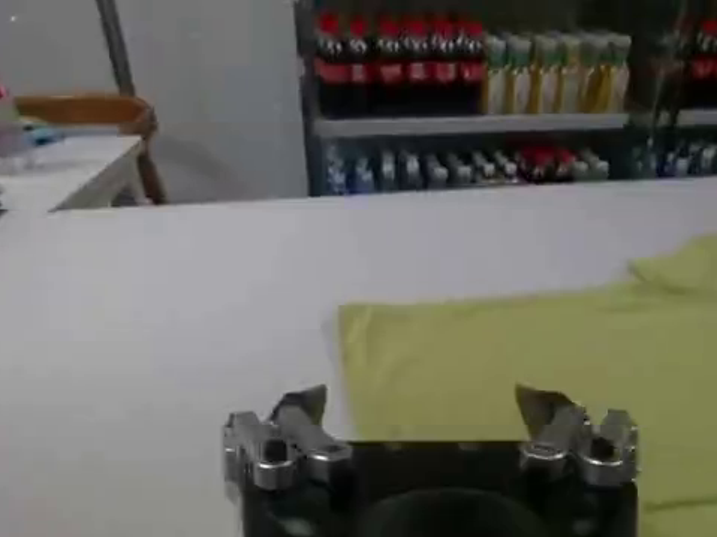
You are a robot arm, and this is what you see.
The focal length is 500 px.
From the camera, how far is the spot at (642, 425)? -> 11.8 in
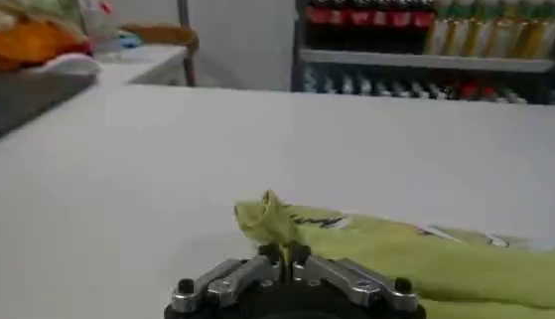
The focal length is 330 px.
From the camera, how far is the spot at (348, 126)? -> 18.6 in
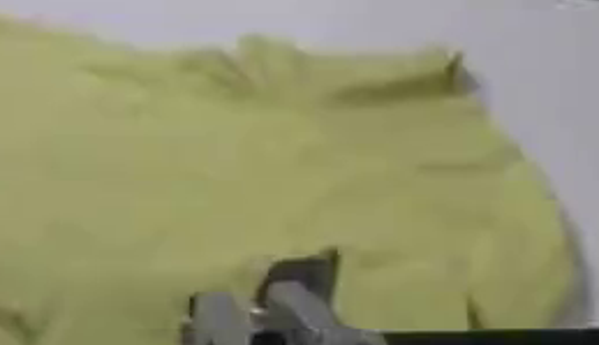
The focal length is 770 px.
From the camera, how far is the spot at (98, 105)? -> 18.4 in
